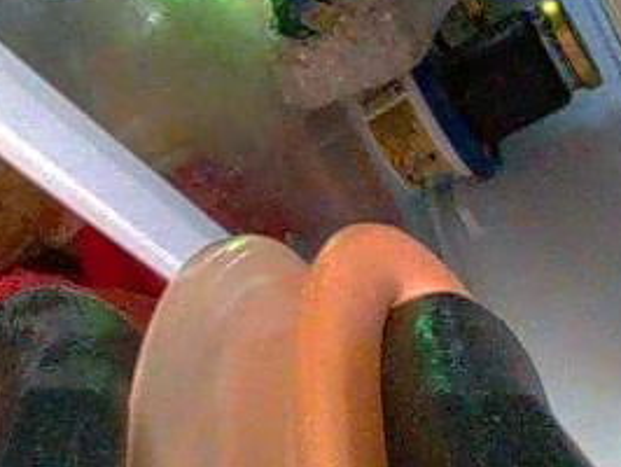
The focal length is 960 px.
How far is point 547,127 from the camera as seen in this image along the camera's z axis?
0.64 metres

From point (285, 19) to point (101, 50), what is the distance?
0.316 feet

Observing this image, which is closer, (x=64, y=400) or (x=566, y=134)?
(x=64, y=400)

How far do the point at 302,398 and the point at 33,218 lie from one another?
1.206 feet

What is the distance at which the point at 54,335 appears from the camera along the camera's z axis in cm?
8.8

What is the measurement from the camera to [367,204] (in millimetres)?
588

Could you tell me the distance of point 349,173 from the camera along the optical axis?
1.907ft

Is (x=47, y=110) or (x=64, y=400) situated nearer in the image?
(x=64, y=400)

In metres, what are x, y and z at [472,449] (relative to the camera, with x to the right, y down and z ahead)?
(0.012, 0.016, 0.070)

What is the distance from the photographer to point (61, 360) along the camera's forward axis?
7.9 centimetres

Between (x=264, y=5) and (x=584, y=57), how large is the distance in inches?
8.10

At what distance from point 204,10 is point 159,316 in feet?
1.45

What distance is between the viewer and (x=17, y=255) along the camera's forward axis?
425 millimetres

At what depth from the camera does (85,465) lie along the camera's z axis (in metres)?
0.07

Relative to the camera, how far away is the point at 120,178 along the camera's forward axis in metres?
0.30

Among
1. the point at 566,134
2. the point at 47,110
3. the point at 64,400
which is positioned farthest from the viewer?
the point at 566,134

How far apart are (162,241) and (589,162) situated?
1.230 feet

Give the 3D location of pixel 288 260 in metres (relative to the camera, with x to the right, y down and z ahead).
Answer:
(-0.003, 0.003, 0.109)

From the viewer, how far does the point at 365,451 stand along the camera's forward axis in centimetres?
7.6

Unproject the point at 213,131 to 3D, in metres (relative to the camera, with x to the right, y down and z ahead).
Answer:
(-0.051, -0.052, 0.492)

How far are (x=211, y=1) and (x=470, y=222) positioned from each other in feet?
0.75

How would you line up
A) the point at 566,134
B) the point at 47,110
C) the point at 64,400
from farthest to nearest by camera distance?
the point at 566,134 → the point at 47,110 → the point at 64,400
